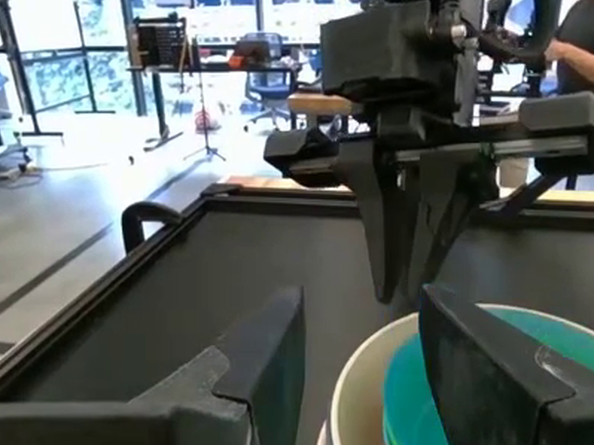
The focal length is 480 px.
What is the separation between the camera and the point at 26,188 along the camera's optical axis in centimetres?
326.1

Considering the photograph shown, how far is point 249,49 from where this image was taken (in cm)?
362.4

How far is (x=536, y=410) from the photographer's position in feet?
0.187

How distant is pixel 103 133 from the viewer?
4195 millimetres

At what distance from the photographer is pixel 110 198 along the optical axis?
9.952 feet

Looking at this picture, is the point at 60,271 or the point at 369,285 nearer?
the point at 369,285

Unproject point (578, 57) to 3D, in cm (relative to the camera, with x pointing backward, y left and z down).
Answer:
(-174.7, -105.2, -61.8)

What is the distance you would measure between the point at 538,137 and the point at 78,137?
443.7 centimetres

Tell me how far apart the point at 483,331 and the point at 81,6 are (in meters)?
4.938

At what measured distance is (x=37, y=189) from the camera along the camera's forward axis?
128.13 inches

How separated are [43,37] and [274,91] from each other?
6.694 ft

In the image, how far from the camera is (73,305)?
1.746ft

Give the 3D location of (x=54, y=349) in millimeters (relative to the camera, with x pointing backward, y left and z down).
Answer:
(-489, 242, 126)

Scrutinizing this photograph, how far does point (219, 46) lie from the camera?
12.246 ft

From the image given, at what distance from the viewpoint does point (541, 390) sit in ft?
0.196

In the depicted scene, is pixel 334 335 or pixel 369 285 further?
pixel 369 285

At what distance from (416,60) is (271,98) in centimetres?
364.2

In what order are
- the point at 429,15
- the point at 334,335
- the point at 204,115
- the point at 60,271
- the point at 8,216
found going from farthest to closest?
the point at 204,115 > the point at 8,216 > the point at 60,271 > the point at 334,335 > the point at 429,15

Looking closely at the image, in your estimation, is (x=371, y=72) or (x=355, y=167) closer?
(x=371, y=72)

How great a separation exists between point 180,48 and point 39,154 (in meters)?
1.409

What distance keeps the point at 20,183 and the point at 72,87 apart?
132.6 cm

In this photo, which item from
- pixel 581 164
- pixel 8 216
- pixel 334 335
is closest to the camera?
pixel 581 164

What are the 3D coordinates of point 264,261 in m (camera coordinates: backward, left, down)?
(-0.657, 0.044, 0.052)
